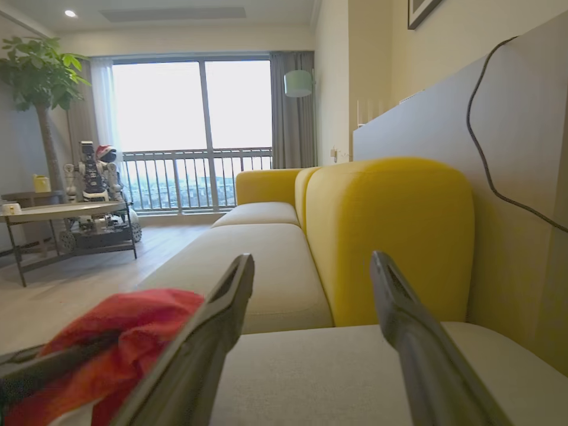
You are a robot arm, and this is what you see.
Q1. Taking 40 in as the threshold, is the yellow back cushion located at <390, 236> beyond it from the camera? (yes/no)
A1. no

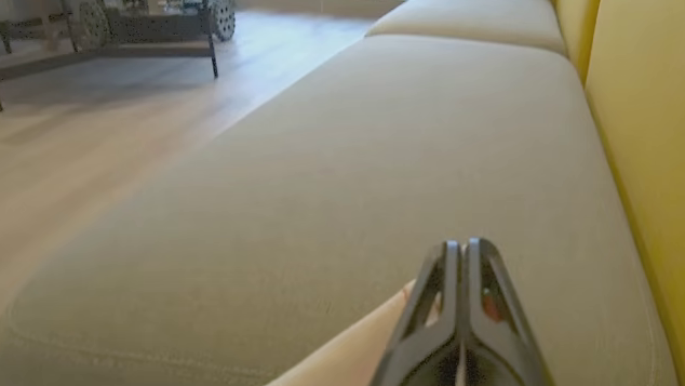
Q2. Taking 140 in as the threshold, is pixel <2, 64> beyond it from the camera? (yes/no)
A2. no

